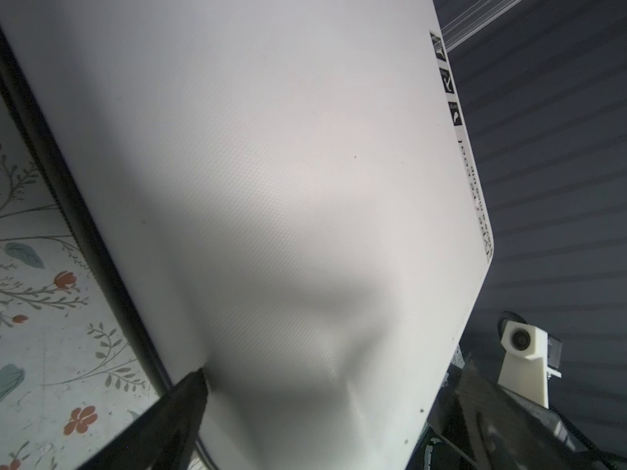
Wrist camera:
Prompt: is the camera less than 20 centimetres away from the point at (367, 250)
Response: Yes

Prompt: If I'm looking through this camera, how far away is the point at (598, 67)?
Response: 44.3 centimetres

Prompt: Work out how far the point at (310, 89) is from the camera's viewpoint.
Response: 10.1 centimetres

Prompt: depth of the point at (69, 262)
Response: 21.4 centimetres

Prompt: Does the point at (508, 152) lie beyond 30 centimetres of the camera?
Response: Yes

